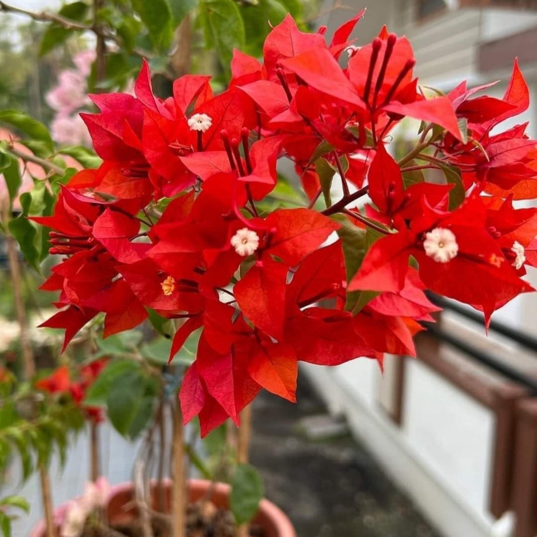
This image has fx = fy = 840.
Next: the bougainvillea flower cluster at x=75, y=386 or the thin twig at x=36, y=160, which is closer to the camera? Between the thin twig at x=36, y=160 and the bougainvillea flower cluster at x=75, y=386, the nearer to the camera turns out to be the thin twig.
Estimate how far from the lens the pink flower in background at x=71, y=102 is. The pink flower in background at x=71, y=102 lies at roughly 119.0 cm from the camera.
